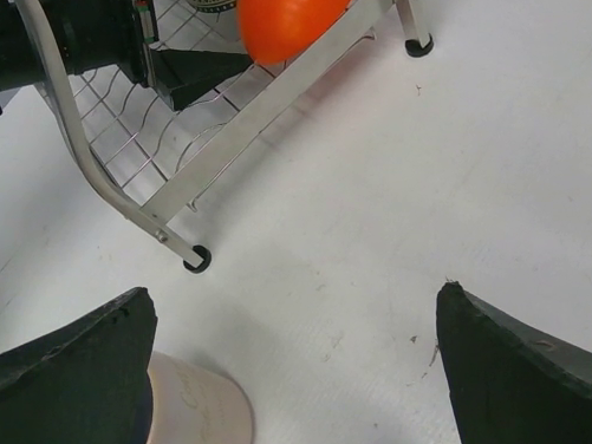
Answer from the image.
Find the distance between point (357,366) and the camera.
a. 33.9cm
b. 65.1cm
a. 33.9cm
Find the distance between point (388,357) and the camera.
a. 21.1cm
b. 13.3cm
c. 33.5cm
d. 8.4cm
c. 33.5cm
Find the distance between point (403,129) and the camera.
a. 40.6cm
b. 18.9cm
a. 40.6cm
